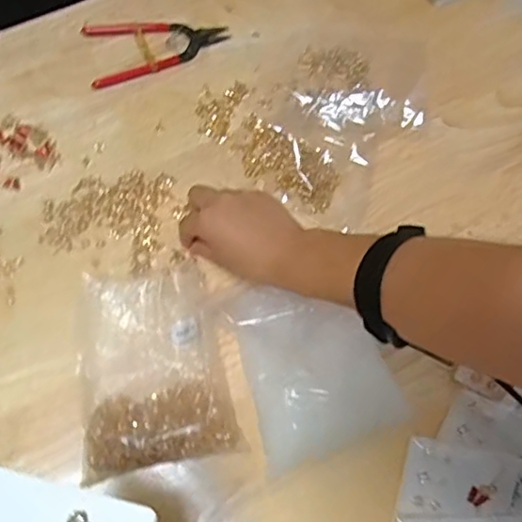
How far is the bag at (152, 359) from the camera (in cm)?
52.9
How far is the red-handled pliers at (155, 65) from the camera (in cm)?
65.6
